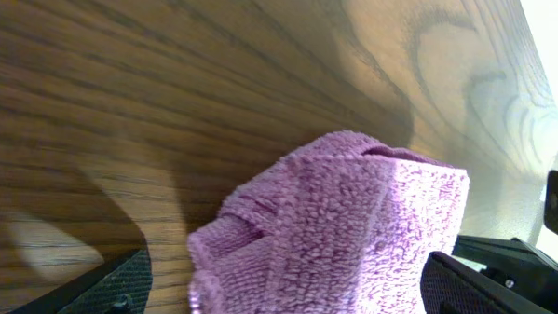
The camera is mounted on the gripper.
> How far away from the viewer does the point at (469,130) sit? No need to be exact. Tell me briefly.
About 28 centimeters.
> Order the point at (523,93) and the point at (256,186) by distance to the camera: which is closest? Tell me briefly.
the point at (256,186)
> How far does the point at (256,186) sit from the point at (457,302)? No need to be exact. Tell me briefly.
About 7 centimeters apart.
